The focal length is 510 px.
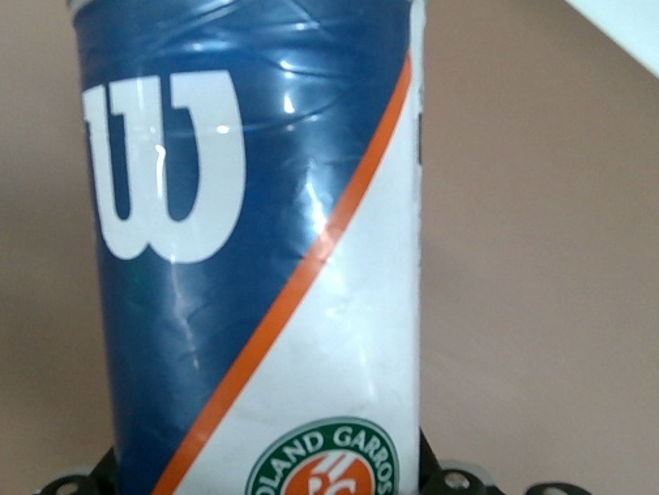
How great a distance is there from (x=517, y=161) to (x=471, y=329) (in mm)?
103

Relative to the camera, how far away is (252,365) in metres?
0.09

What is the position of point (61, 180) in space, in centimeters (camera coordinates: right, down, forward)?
(-13.5, -3.4, 24.9)

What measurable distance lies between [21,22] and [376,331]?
25.8cm

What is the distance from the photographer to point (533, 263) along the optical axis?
302 mm

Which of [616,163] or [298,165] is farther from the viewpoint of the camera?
[616,163]

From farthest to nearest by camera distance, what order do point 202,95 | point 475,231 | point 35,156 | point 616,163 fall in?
point 616,163 > point 475,231 > point 35,156 > point 202,95

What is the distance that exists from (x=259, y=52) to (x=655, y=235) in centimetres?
32.1

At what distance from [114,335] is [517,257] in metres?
0.25

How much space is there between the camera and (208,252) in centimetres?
8.6

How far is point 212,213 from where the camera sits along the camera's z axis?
85 mm

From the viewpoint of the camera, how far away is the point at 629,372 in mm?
314

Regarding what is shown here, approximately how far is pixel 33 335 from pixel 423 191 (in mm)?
219

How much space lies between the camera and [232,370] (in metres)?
0.09

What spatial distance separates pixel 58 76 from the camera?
0.818 feet

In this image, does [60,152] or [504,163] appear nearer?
[60,152]

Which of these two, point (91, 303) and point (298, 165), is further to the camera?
point (91, 303)

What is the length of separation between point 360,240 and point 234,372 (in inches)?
1.27

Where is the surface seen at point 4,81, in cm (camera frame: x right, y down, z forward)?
(-16.3, -8.3, 24.4)

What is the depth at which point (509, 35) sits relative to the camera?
302mm

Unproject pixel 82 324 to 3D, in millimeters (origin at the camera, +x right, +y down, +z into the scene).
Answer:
(-125, 39, 250)

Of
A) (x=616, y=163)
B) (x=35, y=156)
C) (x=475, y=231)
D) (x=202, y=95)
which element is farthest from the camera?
(x=616, y=163)

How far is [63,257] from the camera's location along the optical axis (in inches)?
9.78
